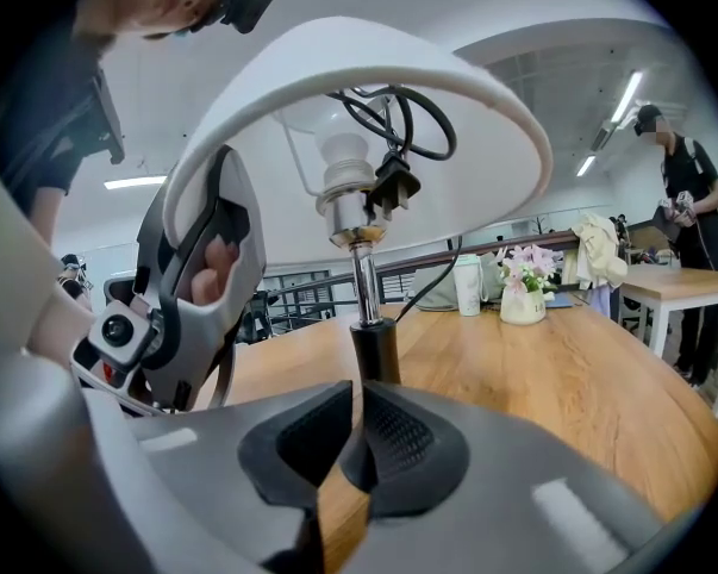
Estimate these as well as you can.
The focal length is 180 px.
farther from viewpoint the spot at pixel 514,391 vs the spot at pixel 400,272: the spot at pixel 400,272
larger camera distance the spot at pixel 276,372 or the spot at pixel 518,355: the spot at pixel 276,372
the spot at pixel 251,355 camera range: 48.7 cm
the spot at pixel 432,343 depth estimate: 37.6 cm
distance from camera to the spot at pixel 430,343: 37.8 cm
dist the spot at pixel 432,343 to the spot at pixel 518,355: 17.7 cm
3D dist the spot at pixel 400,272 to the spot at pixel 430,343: 65.8 cm
